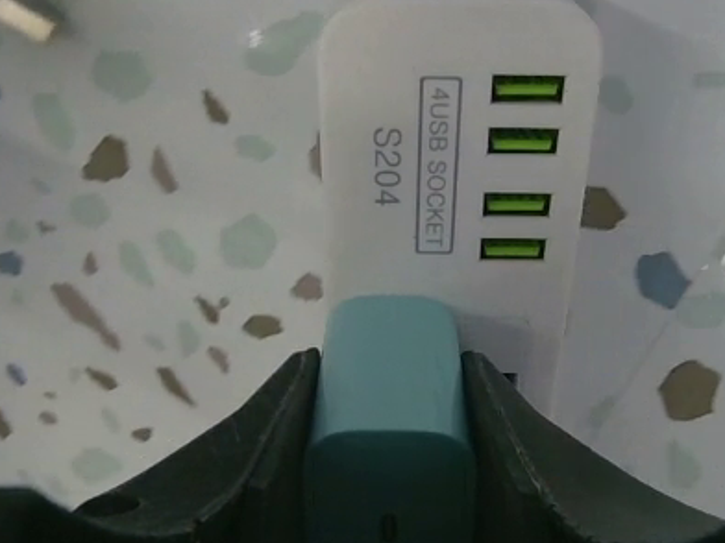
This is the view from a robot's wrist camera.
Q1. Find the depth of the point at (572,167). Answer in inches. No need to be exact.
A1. 5 inches.

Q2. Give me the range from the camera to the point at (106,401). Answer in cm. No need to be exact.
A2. 27 centimeters.

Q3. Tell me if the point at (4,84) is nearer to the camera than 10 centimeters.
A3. No.

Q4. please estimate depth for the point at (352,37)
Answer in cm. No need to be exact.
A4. 12 centimeters.

